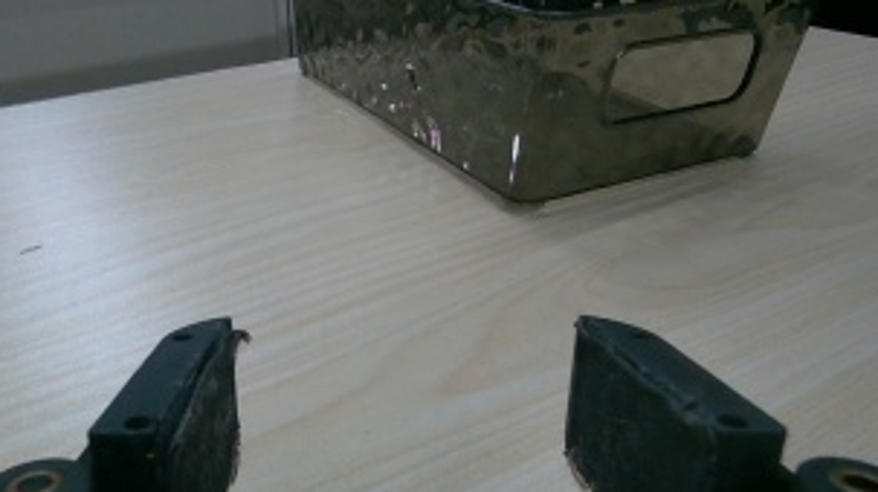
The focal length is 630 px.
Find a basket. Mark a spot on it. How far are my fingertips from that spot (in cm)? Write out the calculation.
Where the fingertips would meet: pixel (407, 357), depth ≈ 11.4 cm
Basket: pixel (549, 99), depth ≈ 24.9 cm
Forward = object depth − fingertip depth = 24.9 − 11.4 = 13.5 cm
Right of the fingertips ≈ 6.8 cm
Down from the fingertips ≈ -9.3 cm
Distance = √(forward² + right² + down²) = √(13.5² + 6.8² + (-9.3)²) = 17.7 cm
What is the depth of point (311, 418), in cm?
17.8
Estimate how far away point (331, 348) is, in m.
0.203
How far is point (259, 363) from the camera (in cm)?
19.7
